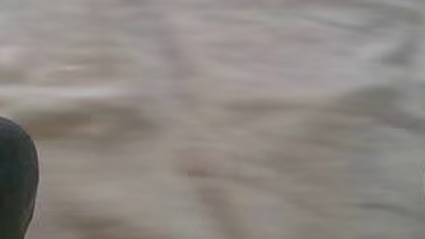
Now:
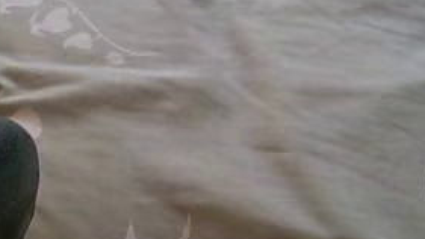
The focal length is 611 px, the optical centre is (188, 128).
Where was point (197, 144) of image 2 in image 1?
[122, 173]
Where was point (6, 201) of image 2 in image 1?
on the gripper
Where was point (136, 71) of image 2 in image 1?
[61, 89]
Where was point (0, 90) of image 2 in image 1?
out of view
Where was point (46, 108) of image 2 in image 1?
out of view
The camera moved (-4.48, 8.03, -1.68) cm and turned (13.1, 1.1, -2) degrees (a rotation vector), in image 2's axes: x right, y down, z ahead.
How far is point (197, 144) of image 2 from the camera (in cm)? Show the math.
In image 1: (122, 173)
Lens distortion: small
Without the rotation = (122, 173) rotated by (-13.1, -1.1, 2) degrees = (103, 316)
Parallax in y = 316 - 144 = 172 px
Pixels from centre = 316 - 128 = 188 px
Depth = (focal length * move down - pixels from centre * move ahead) / parallax = (611 * 8.03 - 188 * (-1.68)) / 172 = (4906.33 - (-315.84)) / 172 = 5222.17 / 172 = 30.4 cm
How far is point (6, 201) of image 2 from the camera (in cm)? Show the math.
In image 1: it moves with the camera, so can't triangulate
Depth ~ 8.8 cm
